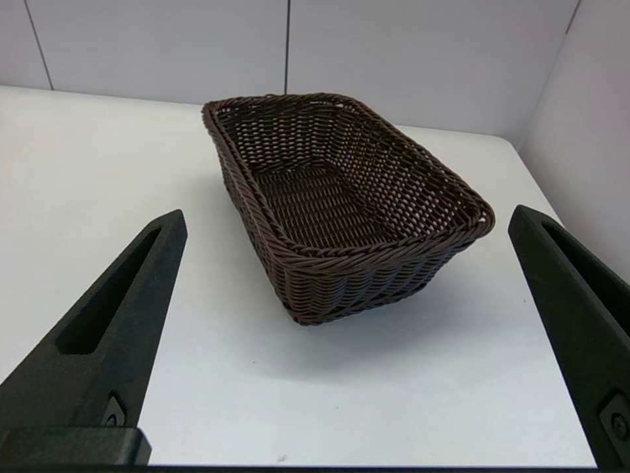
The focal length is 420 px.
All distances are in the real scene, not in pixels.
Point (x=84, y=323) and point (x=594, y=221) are 54.5 centimetres apart.
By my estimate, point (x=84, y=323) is 8.2 centimetres from the camera.
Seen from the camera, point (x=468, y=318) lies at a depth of 36.4 centimetres.
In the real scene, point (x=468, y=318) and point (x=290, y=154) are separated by 27.8 centimetres, point to point.
